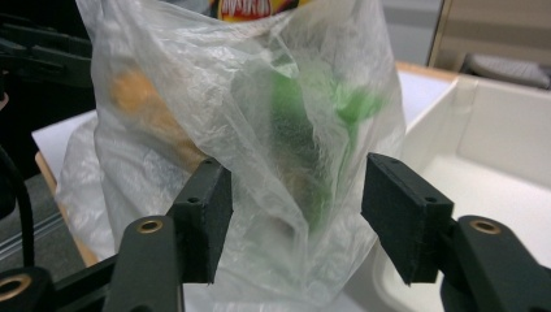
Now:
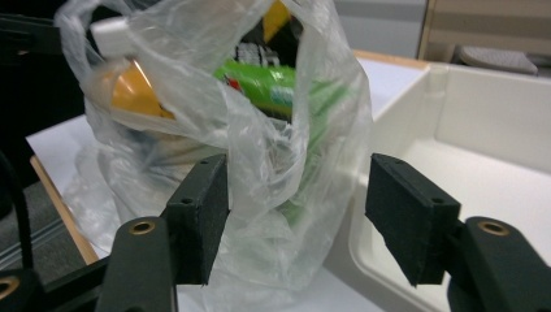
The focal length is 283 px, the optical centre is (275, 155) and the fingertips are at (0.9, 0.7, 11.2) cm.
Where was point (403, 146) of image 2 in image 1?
[425, 162]
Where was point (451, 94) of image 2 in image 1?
[477, 110]
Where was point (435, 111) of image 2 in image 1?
[460, 127]
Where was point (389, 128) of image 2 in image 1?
[414, 143]
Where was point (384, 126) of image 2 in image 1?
[409, 142]
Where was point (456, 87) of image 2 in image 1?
[483, 103]
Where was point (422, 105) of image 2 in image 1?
[448, 121]
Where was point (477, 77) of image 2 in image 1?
[505, 94]
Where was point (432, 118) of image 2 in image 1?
[455, 134]
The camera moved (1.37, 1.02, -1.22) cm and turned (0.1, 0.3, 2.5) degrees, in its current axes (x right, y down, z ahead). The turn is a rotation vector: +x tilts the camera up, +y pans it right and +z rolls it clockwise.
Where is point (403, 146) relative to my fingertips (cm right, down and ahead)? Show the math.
Match in image 1: (425, 162)
Lens distortion: small
Without the rotation = (425, 162) rotated by (-0.1, -0.3, -2.5) degrees = (423, 156)
Disparity in x = 423 - 403 = 20 px
Pixels from centre = 423 - 275 = 148 px
Depth = (focal length · move right - pixels from centre · move ahead) / disparity = (283 · 1.37 - 148 · (-1.22)) / 20 = (387.71 - (-180.56)) / 20 = 568.27 / 20 = 28.4 cm
Right of the camera = (x - centre x) · depth / focal length = (403 - 275) · 28.4 / 283 = 12.8 cm
Down from the camera = (y - centre y) · depth / focal length = (146 - 155) · 28.4 / 283 = -0.9 cm
Offset = (right, down, depth) - fingertips = (12.8, -0.9, 28.4) - (0.9, 0.7, 11.2) = (11.9, -1.6, 17.2) cm
Between the fingers? no
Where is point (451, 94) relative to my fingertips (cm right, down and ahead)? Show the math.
Match in image 1: (477, 110)
Lens distortion: small
Without the rotation = (477, 110) rotated by (-0.1, -0.3, -2.5) degrees = (473, 102)
Disparity in x = 473 - 451 = 22 px
Pixels from centre = 473 - 275 = 198 px
Depth = (focal length · move right - pixels from centre · move ahead) / disparity = (283 · 1.37 - 198 · (-1.22)) / 22 = (387.71 - (-241.56)) / 22 = 629.27 / 22 = 28.6 cm
Right of the camera ≈ 18.0 cm
Down from the camera ≈ -6.3 cm
Offset = (right, down, depth) - fingertips = (18.0, -6.3, 28.6) - (0.9, 0.7, 11.2) = (17.1, -7.0, 17.4) cm
Between the fingers? no
